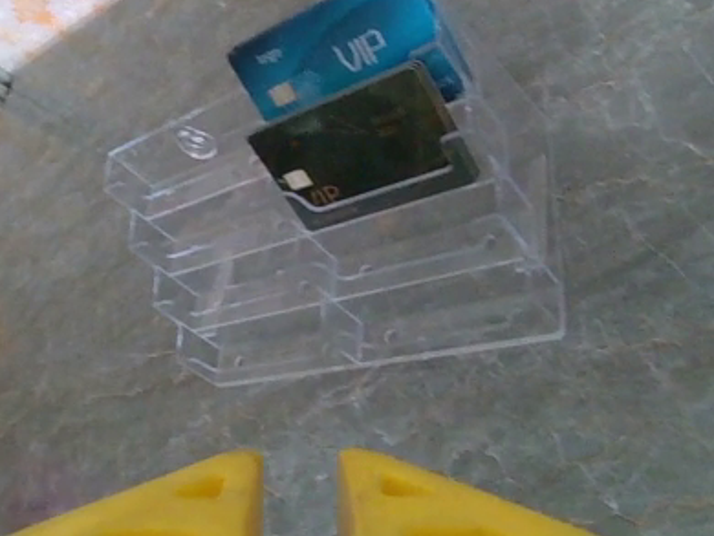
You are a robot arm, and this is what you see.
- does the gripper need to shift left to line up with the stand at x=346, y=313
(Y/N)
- N
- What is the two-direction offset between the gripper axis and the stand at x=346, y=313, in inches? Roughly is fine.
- 1 in to the right; 5 in down
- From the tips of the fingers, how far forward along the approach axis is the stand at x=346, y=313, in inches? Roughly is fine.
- 9 in
